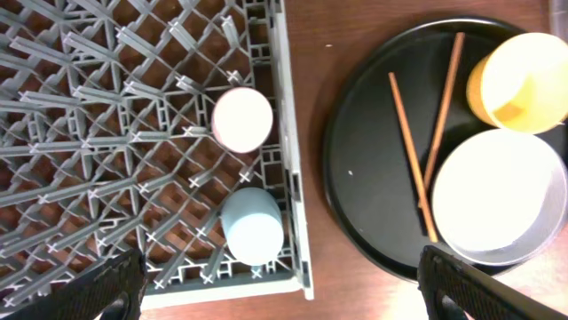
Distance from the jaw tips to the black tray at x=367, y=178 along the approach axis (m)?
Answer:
About 0.277 m.
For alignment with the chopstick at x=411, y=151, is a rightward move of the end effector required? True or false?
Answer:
True.
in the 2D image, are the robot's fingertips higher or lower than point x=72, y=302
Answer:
Higher.
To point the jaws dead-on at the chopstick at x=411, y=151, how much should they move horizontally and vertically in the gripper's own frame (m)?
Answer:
0.172 m right, 0.088 m down.
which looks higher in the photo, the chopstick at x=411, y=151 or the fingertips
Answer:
The chopstick at x=411, y=151.
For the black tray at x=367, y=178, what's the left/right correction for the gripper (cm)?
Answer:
11.5 cm right.
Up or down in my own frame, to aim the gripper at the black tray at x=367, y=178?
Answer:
Down.
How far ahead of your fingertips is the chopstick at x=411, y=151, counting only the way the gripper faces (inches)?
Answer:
About 11.2 in.
